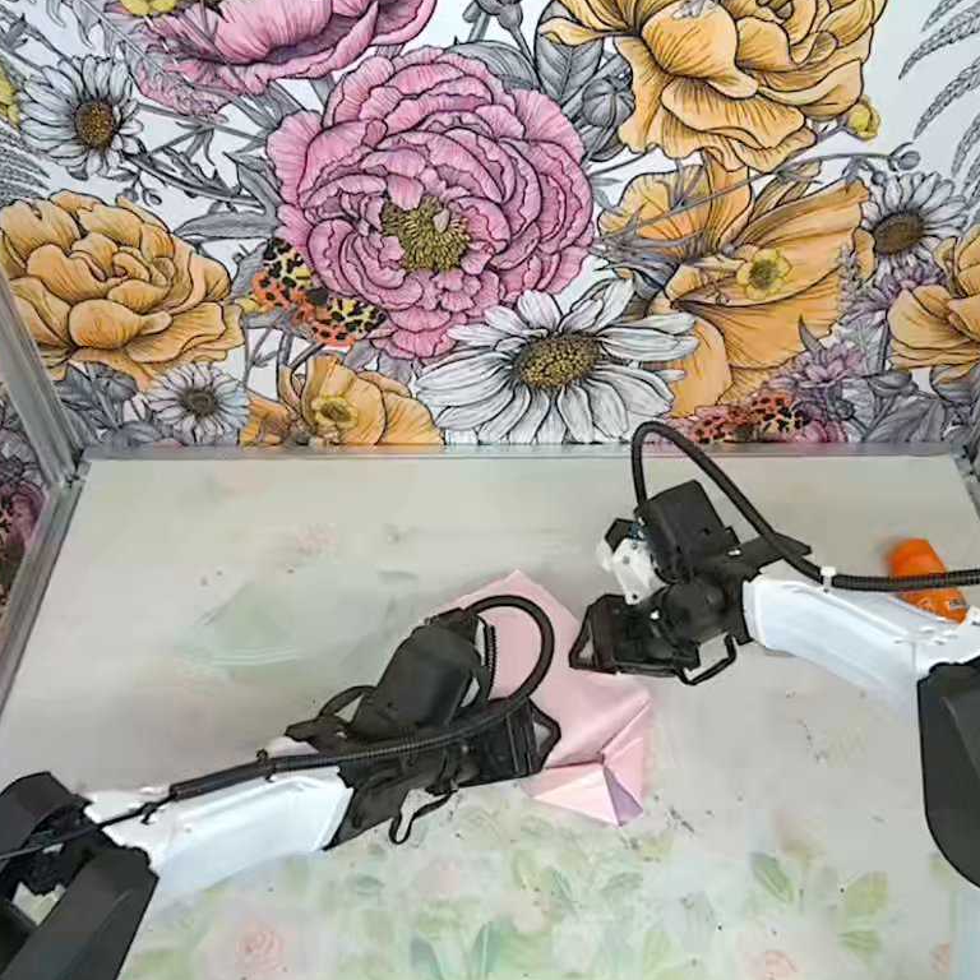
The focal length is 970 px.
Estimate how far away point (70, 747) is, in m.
0.958
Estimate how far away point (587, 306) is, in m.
1.124
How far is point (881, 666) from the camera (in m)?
0.598
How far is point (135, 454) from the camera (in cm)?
129.7
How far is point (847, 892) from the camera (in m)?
0.879
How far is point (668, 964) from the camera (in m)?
0.842
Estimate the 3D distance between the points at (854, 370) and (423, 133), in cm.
60.0
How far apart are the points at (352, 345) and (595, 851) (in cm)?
64.4
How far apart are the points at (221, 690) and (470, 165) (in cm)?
60.9
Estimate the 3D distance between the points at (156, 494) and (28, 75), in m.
0.486
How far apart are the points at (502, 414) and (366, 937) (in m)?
0.658
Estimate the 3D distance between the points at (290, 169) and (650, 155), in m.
0.369
